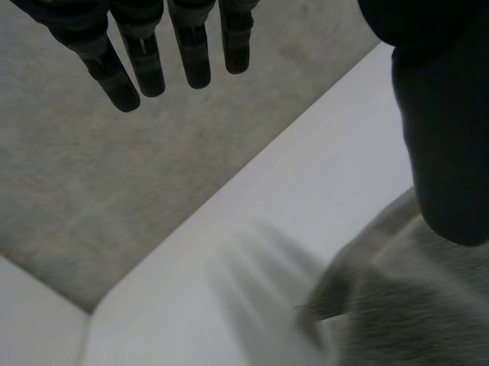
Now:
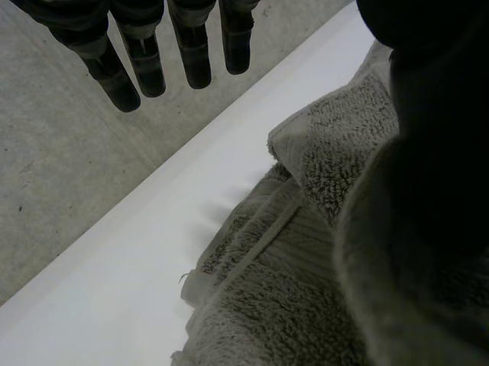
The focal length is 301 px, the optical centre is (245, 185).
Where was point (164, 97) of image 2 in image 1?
[322, 34]
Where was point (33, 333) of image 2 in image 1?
[280, 227]
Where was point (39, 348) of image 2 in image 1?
[310, 232]
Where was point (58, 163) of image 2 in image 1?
[231, 95]
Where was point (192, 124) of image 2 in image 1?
[343, 63]
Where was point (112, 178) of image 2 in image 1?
[273, 112]
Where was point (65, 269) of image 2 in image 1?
[259, 187]
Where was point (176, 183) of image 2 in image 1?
[372, 107]
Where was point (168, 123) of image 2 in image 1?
[323, 61]
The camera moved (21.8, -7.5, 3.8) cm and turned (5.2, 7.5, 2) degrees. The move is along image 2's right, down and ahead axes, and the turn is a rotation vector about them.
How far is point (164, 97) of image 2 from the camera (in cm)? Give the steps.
Match in image 1: (322, 34)
Lens distortion: small
With the camera's turn undone = (322, 34) rotated by (-5.2, -7.5, -2) degrees = (274, 68)
Shift in x = 274 - 164 = 110 px
Pixels from centre = 274 - 245 = 29 px
Depth = (focal length * move right - pixels from centre * move ahead) / shift = (301 * 21.8 - 29 * 3.8) / 110 = (6561.8 - 110.2) / 110 = 6451.6 / 110 = 58.7 cm
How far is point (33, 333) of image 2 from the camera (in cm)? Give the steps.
Match in image 1: (280, 227)
Lens distortion: small
With the camera's turn undone = (280, 227) rotated by (-5.2, -7.5, -2) degrees = (243, 254)
Shift in x = 243 - 33 = 210 px
Pixels from centre = 243 - 245 = -2 px
Depth = (focal length * move right - pixels from centre * move ahead) / shift = (301 * 21.8 - (-2) * 3.8) / 210 = (6561.8 - (-7.6)) / 210 = 6569.4 / 210 = 31.3 cm
